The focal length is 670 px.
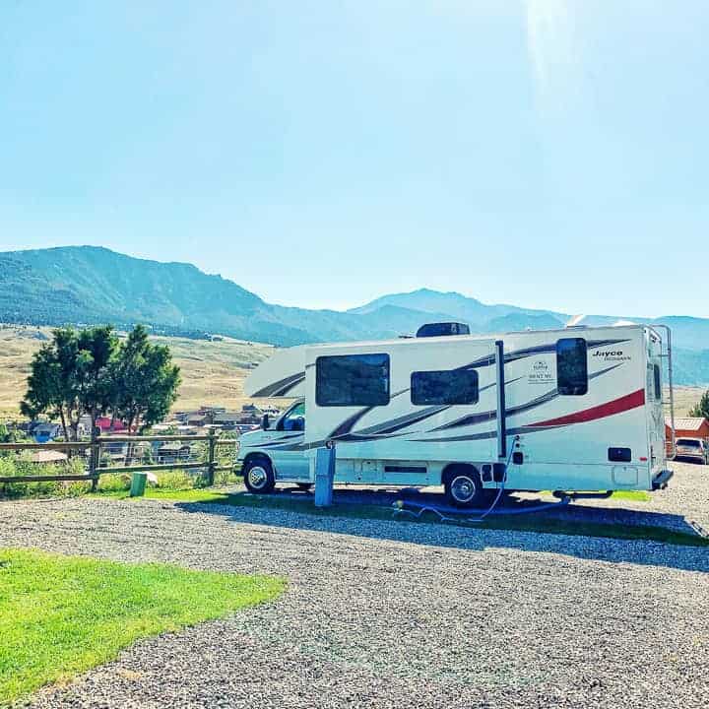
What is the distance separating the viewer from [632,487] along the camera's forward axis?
1066cm

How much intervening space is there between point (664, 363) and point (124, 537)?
9.57m

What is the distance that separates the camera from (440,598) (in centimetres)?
614

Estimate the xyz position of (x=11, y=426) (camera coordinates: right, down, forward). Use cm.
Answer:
(-2648, 558, 5162)

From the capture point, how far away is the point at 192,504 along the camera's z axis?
12227 millimetres

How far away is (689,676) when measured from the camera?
14.2 ft

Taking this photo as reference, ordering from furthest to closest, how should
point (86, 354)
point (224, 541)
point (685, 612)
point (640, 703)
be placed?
point (86, 354)
point (224, 541)
point (685, 612)
point (640, 703)

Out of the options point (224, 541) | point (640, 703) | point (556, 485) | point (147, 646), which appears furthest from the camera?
point (556, 485)

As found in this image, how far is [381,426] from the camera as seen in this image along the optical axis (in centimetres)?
1265

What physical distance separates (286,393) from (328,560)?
22.0ft

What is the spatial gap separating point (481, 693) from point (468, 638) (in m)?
1.00

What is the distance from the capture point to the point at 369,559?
7742 millimetres

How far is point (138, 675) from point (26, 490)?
10.1 m

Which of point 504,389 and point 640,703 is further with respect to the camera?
point 504,389

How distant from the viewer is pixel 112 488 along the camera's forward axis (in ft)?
46.1

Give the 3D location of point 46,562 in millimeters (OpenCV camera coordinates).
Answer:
(-3241, 2194, 7047)

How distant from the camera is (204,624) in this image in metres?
5.16

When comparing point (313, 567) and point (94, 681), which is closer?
point (94, 681)

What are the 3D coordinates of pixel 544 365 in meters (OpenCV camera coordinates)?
(3.25, 0.19, 11.48)

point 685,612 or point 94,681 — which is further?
point 685,612

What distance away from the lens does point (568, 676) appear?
429 centimetres

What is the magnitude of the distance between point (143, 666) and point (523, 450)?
8.38 metres

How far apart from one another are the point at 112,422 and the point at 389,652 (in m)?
41.9
